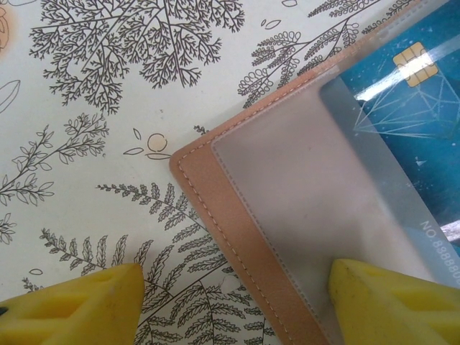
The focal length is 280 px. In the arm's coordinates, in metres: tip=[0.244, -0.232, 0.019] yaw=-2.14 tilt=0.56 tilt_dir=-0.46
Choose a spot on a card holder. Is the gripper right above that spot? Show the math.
Card holder: pixel (215, 201)
Spot straight below the gripper: (238, 271)
Gap right in the picture ≈ -0.008 m
Gap up in the picture ≈ 0.025 m
Picture right, in the arm's axes = (cos(yaw), sin(yaw)) = (cos(-2.14), sin(-2.14)) = (-0.539, -0.842)
Picture up, in the arm's axes = (-sin(yaw), cos(yaw)) = (0.842, -0.539)
Move = gap right * picture right + gap up * picture up = -0.008 * (-0.539, -0.842) + 0.025 * (0.842, -0.539) = (0.025, -0.007) m
Goal = tip + move = (0.244, -0.232) + (0.025, -0.007) = (0.269, -0.239) m
Length of the move = sqrt(0.025^2 + (-0.007)^2) = 0.026 m
Lined up (within 0.02 m)? 0.026 >= 0.02, so no
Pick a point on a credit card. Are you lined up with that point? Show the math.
Credit card: pixel (410, 122)
Spot straight below the gripper: (238, 271)
Gap right in the picture ≈ 0.059 m
Gap up in the picture ≈ 0.049 m
Picture right, in the arm's axes = (cos(yaw), sin(yaw)) = (cos(-2.14), sin(-2.14)) = (-0.539, -0.842)
Picture up, in the arm's axes = (-sin(yaw), cos(yaw)) = (0.842, -0.539)
Move = gap right * picture right + gap up * picture up = 0.059 * (-0.539, -0.842) + 0.049 * (0.842, -0.539) = (0.009, -0.076) m
Goal = tip + move = (0.244, -0.232) + (0.009, -0.076) = (0.253, -0.308) m
Length of the move = sqrt(0.009^2 + (-0.076)^2) = 0.077 m
Lined up (within 0.02 m)? 0.077 >= 0.02, so no
